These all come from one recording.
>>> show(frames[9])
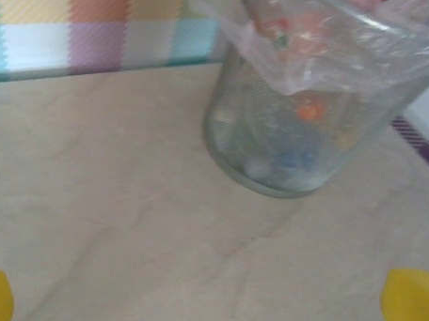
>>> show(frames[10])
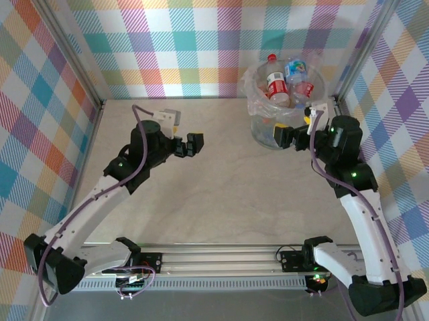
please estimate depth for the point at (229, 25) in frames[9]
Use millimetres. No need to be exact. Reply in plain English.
Roughly 384 millimetres.

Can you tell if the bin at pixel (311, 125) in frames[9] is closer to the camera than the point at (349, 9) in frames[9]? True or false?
false

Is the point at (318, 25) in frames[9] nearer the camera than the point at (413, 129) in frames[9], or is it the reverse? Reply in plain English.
The point at (318, 25) in frames[9].

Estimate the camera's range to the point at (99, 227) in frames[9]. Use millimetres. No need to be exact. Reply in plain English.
Looks like 413 millimetres.

